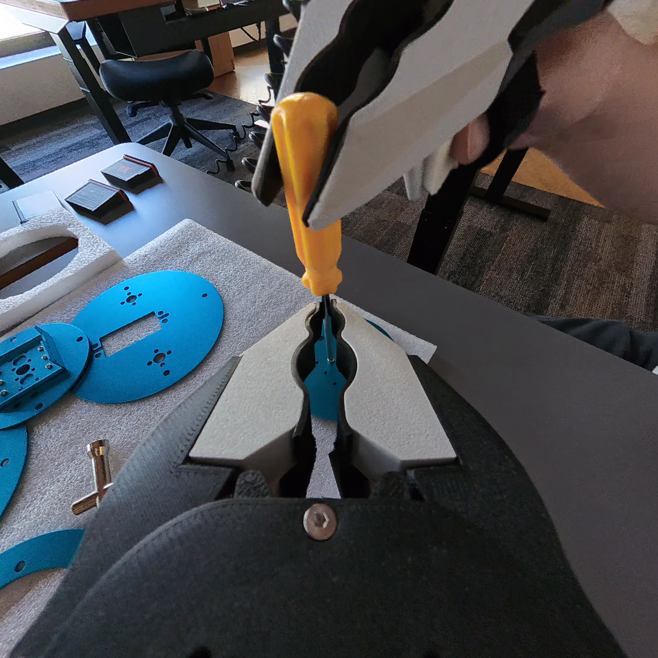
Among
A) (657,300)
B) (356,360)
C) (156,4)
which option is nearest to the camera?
(356,360)

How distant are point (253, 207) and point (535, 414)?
31.6cm

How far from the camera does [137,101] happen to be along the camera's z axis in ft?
4.441

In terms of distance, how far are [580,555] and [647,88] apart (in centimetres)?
23.5

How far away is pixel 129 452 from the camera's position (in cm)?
16.5

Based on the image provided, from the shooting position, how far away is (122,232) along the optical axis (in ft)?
0.945

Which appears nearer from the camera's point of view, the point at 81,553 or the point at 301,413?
the point at 81,553

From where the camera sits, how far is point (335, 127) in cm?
7.5

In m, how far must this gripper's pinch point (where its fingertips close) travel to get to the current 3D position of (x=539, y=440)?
0.152

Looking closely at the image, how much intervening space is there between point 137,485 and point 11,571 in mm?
158

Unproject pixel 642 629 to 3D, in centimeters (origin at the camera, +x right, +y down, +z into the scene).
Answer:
(13.9, 13.3, 12.2)

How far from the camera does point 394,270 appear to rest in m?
0.248

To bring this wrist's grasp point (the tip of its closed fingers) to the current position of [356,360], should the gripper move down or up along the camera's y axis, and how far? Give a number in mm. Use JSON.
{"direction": "down", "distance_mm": 25}

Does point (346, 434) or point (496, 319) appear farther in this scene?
point (496, 319)

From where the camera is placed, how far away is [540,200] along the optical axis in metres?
1.490

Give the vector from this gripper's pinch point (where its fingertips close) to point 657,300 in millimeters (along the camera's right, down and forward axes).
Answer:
(1316, -100, 952)

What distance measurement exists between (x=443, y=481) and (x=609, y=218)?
2007 mm

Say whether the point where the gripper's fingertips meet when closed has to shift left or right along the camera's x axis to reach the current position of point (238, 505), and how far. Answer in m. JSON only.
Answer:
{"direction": "left", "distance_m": 0.017}

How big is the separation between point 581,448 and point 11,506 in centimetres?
32.5

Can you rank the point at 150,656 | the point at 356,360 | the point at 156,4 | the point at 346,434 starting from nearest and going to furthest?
the point at 150,656
the point at 346,434
the point at 356,360
the point at 156,4

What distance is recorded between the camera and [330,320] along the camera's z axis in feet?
0.456

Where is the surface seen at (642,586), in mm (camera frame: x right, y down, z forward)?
(148, 121, 130)

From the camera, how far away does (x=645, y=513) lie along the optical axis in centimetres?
14.5

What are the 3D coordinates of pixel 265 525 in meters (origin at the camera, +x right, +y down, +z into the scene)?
(-0.012, 0.035, 0.050)

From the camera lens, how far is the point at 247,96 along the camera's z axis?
7.660 feet

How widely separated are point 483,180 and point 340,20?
1927mm

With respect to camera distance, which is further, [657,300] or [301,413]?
[657,300]
